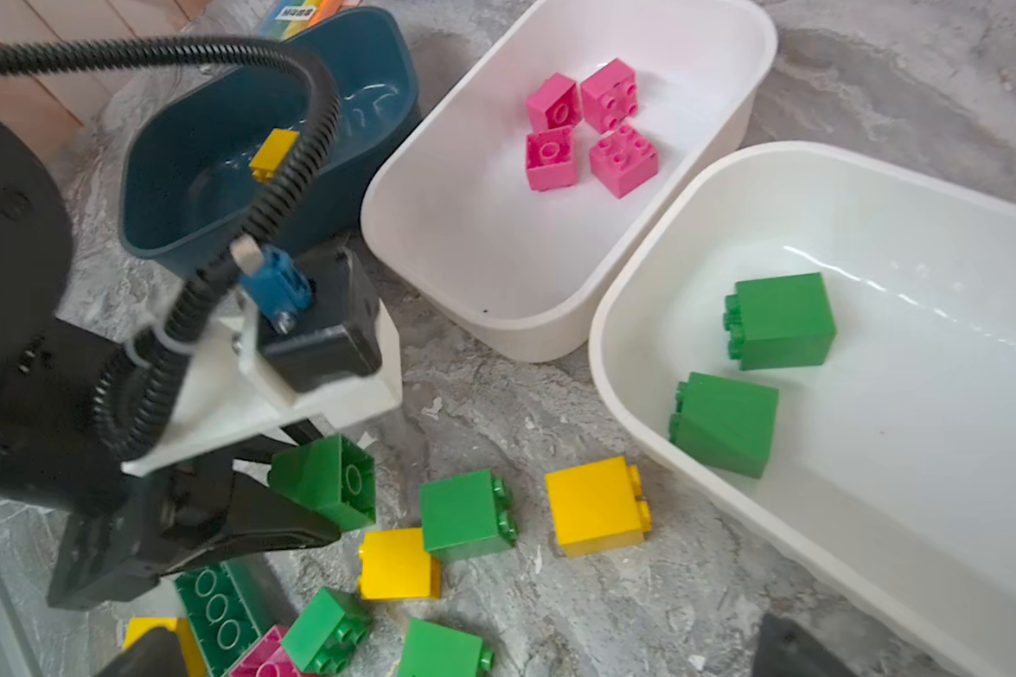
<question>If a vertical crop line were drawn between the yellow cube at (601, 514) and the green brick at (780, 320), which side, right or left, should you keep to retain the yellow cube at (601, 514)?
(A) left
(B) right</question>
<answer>A</answer>
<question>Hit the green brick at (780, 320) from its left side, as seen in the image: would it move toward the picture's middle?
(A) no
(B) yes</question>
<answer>A</answer>
